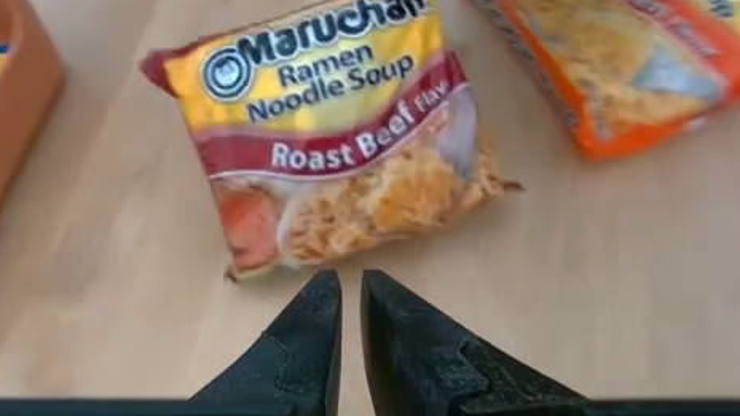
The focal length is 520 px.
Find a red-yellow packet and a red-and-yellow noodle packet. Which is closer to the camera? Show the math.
Red-yellow packet: at (648, 48), depth ≈ 22.9 cm
Red-and-yellow noodle packet: at (322, 93), depth ≈ 20.3 cm
Compare the depths: 20.3 < 22.9
Closer to the camera: red-and-yellow noodle packet
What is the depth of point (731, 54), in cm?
21.9
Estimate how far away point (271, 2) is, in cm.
30.8
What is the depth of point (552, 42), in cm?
24.1
